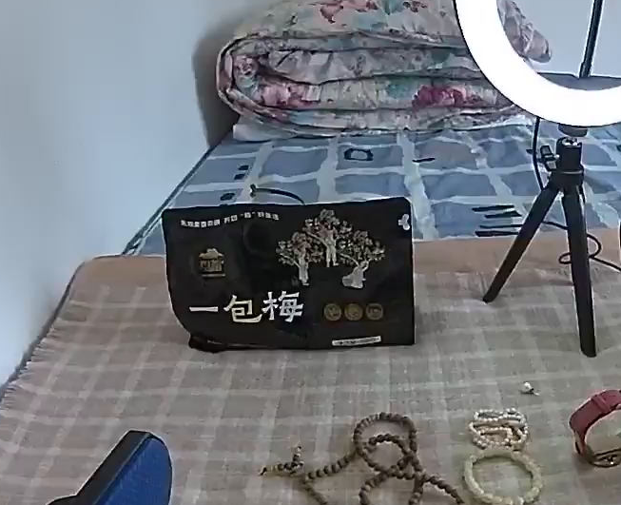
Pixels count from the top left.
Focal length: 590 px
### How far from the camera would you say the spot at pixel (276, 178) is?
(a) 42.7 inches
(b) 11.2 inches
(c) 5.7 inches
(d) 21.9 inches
a

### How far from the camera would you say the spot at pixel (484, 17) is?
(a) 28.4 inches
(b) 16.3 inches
b

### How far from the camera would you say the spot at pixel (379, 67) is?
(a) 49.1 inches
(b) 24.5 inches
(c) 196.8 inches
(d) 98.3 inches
a

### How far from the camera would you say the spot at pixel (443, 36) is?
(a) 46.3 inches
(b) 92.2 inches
a

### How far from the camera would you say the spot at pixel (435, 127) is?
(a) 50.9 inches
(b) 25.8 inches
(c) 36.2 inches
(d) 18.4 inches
a

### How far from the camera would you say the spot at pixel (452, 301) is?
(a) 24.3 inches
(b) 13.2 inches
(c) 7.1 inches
a

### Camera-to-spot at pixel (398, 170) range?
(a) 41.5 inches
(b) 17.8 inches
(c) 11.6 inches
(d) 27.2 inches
a

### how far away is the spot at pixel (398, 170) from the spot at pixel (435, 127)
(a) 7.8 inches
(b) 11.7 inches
b

